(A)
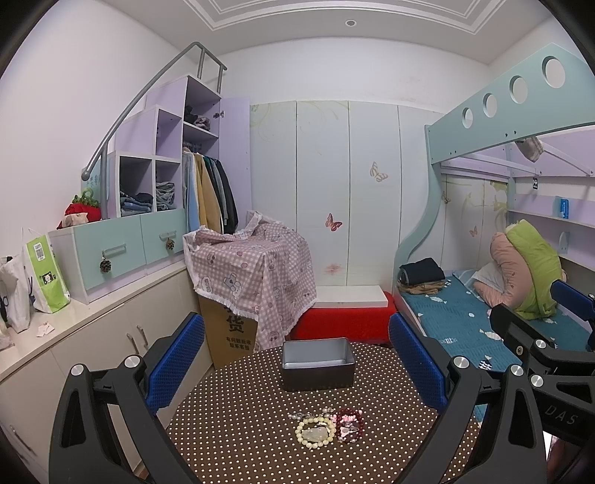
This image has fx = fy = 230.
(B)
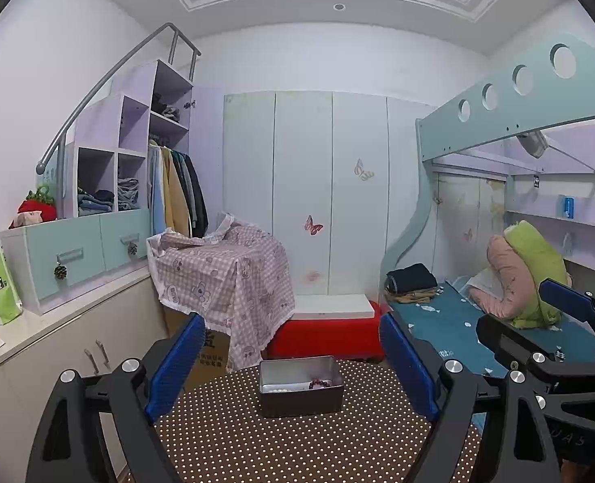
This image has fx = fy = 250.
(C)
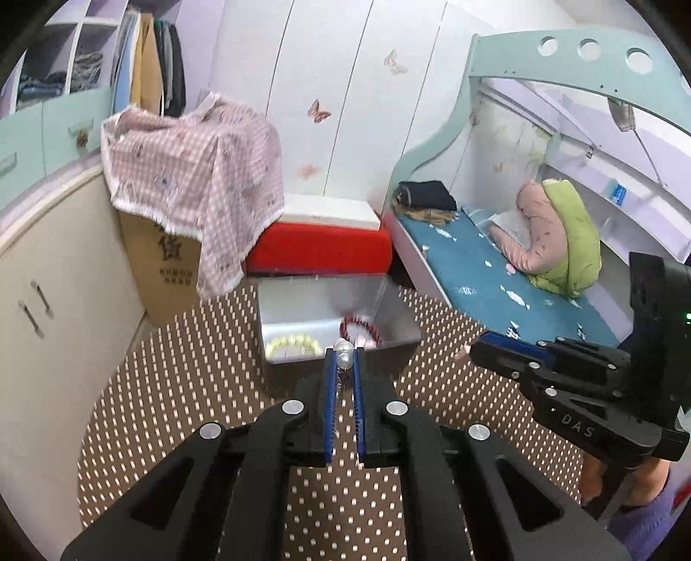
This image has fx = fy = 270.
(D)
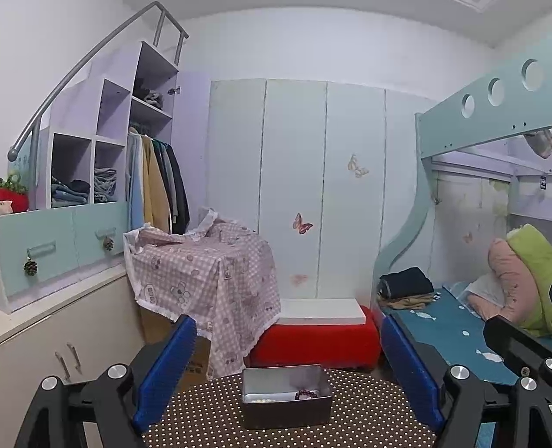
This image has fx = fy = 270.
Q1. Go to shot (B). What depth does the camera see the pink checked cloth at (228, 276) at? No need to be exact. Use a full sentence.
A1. The distance between the lens and the pink checked cloth at (228, 276) is 99 cm.

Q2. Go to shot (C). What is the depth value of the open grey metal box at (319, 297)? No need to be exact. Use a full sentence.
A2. Along the camera's viewing axis, the open grey metal box at (319, 297) is 29 cm out.

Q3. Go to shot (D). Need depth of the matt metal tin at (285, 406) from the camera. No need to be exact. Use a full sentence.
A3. The estimated depth of the matt metal tin at (285, 406) from the camera is 34 cm.

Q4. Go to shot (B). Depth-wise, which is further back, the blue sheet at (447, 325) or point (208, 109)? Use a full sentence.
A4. Measured from the camera, the farther of the blue sheet at (447, 325) and point (208, 109) is point (208, 109).

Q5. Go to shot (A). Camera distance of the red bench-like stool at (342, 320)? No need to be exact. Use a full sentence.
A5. The distance from the camera to the red bench-like stool at (342, 320) is 150 cm.

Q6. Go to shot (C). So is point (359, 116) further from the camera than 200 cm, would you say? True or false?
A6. False.

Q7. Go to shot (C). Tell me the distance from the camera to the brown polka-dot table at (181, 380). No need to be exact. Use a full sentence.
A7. The brown polka-dot table at (181, 380) appears at a camera distance of 22 cm.

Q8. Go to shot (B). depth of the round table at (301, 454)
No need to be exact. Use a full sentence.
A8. The round table at (301, 454) appears at a camera distance of 28 cm.

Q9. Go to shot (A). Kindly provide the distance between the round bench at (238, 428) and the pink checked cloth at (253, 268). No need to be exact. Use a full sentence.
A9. The real-world distance between the round bench at (238, 428) and the pink checked cloth at (253, 268) is approximately 78 cm.

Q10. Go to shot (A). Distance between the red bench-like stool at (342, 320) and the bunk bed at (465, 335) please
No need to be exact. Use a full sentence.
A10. distance from the red bench-like stool at (342, 320) to the bunk bed at (465, 335) is roughly 82 cm

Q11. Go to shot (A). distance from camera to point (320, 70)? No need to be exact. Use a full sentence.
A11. Point (320, 70) is at a depth of 147 cm.

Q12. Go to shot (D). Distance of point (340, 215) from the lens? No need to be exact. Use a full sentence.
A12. The range from the camera to point (340, 215) is 171 cm.

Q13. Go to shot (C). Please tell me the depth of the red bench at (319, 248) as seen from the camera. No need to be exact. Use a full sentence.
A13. From where the picture was taken, the red bench at (319, 248) is about 136 cm away.

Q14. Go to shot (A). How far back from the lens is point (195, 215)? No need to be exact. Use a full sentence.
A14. The z-distance from the camera to point (195, 215) is 125 cm.

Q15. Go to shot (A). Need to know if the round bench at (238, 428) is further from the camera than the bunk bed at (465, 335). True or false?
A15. False.

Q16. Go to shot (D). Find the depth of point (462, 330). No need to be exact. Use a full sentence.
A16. Relative to the camera, point (462, 330) sits at a depth of 108 cm.

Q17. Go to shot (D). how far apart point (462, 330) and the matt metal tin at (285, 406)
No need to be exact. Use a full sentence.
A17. As the crow flies, point (462, 330) to the matt metal tin at (285, 406) is 125 cm.

